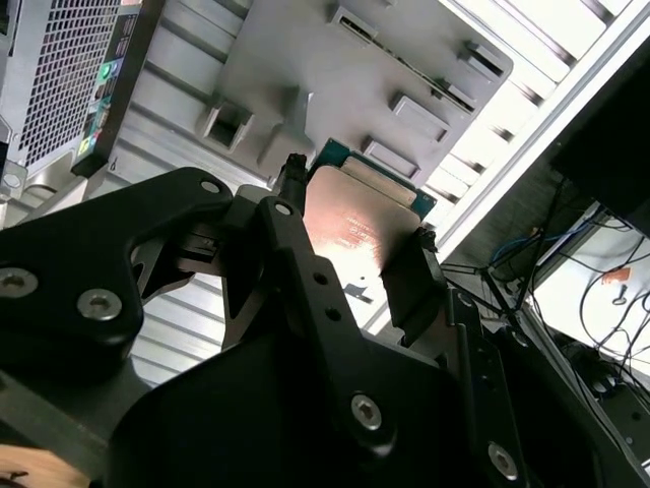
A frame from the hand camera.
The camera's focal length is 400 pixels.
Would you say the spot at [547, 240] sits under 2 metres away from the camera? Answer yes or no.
Yes
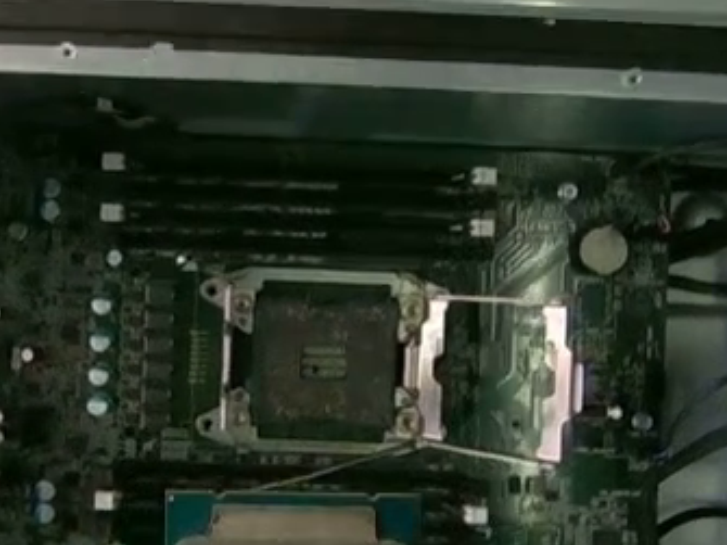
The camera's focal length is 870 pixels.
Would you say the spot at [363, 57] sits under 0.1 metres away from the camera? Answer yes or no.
No
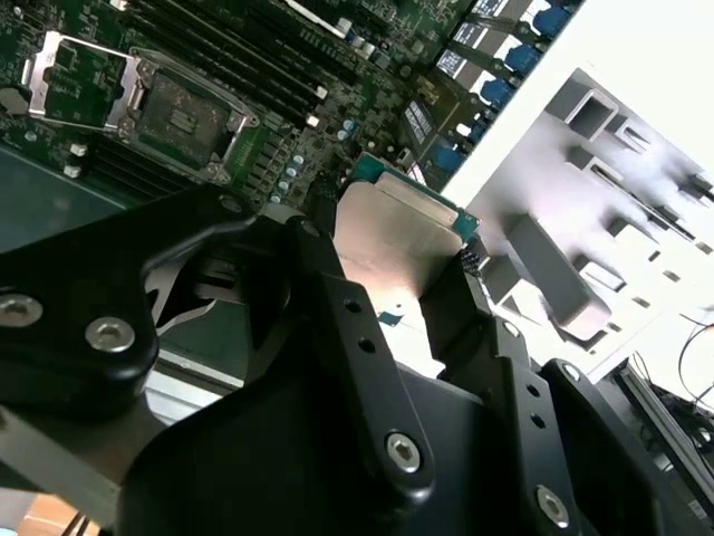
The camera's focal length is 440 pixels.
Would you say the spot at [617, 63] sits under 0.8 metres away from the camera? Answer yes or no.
Yes
